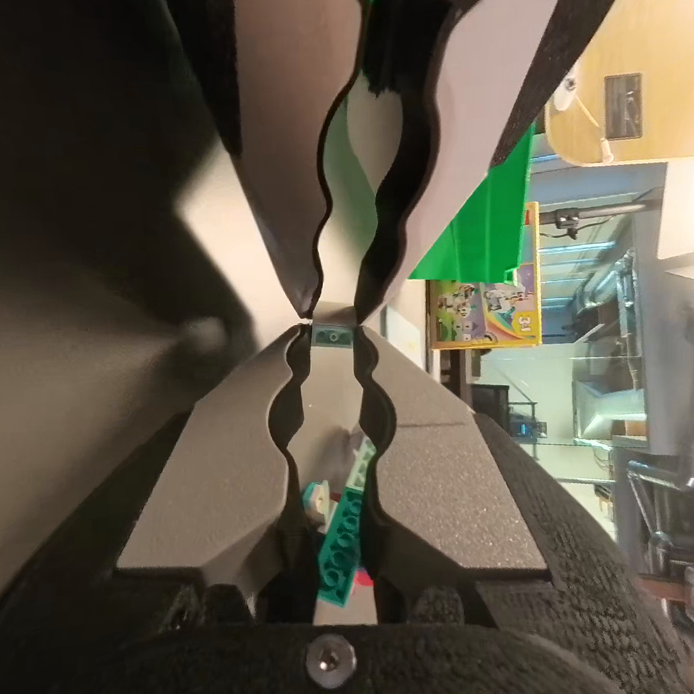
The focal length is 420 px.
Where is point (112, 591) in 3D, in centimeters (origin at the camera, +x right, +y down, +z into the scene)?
(-3.4, 3.6, 5.8)

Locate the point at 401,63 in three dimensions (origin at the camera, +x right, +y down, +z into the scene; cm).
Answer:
(1.2, -6.6, 10.3)

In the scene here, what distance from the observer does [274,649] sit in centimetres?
4.9

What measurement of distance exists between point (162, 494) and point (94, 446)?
22 mm

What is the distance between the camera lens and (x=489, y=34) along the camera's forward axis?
0.304 ft

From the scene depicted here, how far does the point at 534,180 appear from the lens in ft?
16.46

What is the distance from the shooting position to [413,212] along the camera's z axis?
118mm

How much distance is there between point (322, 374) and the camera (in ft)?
0.68

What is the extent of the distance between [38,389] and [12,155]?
1.60 inches

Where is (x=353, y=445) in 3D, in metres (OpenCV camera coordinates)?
(0.003, 0.059, 0.244)

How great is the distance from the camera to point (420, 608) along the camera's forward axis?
0.06m

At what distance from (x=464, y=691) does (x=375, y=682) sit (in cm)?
1.0

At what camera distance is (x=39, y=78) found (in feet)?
0.26

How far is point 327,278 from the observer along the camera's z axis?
0.22 metres

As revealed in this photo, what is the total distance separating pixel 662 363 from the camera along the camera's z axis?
444.2 centimetres
